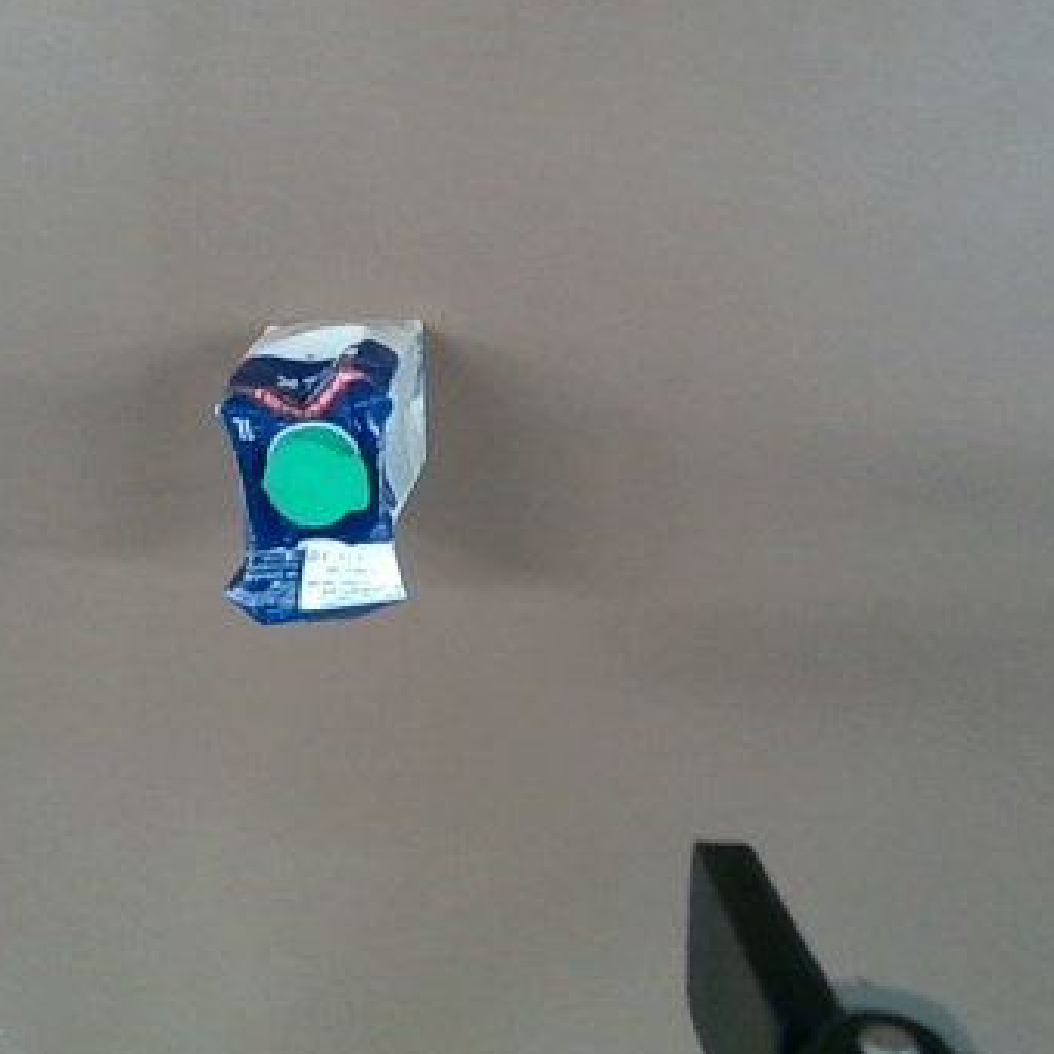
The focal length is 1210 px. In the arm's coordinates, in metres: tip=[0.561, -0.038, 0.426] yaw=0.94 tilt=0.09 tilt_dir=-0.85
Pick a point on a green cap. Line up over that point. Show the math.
Green cap: pixel (312, 477)
Going straight down, the gripper lands at: (407, 421)
Gap right in the image ≈ -0.029 m
Gap up in the image ≈ 0.000 m
Image right, in the arm's axes = (cos(yaw), sin(yaw)) = (cos(0.94), sin(0.94)) = (0.590, 0.808)
Image up, in the arm's axes = (-sin(yaw), cos(yaw)) = (-0.808, 0.590)
Move = gap right × image right + gap up × image up = -0.029 × (0.590, 0.808) + 0.000 × (-0.808, 0.590) = (-0.017, -0.023) m
New position = tip + move = (0.561, -0.038) + (-0.017, -0.023) = (0.544, -0.061) m
Distance to move = √((-0.017)² + (-0.023)²) = 0.029 m
Already lined up (within 0.02 m)? 0.029 ≥ 0.02, so no
